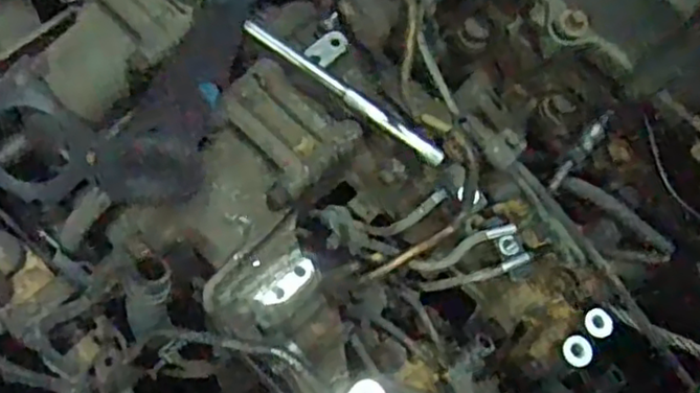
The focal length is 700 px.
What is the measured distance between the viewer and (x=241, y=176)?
565 mm

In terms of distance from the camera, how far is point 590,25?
0.534 meters

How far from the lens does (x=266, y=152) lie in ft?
1.833

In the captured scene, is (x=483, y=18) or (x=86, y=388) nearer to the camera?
(x=86, y=388)

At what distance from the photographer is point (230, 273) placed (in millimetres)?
546

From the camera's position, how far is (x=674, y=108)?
1.729ft

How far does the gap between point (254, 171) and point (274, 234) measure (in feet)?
0.174

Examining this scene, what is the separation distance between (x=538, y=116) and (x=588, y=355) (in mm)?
210

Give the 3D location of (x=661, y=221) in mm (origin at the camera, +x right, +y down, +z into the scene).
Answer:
(251, 20, 566)

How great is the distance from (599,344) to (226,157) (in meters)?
0.331

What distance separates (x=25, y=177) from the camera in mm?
610

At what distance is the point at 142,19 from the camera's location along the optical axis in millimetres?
581

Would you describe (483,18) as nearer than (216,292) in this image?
No

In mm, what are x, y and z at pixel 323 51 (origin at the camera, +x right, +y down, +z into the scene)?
(-22, -123, 595)

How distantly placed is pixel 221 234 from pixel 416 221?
15.6 centimetres

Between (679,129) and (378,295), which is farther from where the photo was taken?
(378,295)

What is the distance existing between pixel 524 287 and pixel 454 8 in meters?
0.250

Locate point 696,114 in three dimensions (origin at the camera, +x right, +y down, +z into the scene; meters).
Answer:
(0.255, -0.060, 0.518)

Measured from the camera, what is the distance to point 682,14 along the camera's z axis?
48.6 centimetres

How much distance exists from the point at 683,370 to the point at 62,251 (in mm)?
521

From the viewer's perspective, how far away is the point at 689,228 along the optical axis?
0.554 meters
